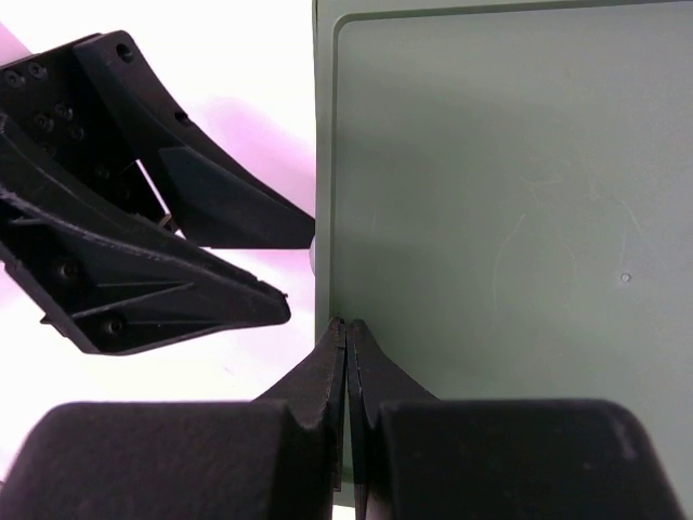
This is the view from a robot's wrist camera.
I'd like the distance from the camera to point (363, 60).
Looks like 5.4 inches.
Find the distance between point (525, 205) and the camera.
Estimated at 5.4 inches.
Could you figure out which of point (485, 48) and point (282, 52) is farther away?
Point (282, 52) is deeper.
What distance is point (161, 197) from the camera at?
Roughly 8.0 inches from the viewpoint.
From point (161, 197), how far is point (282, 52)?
I get 8.5 inches.
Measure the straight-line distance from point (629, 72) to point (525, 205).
I'd say 1.9 inches.
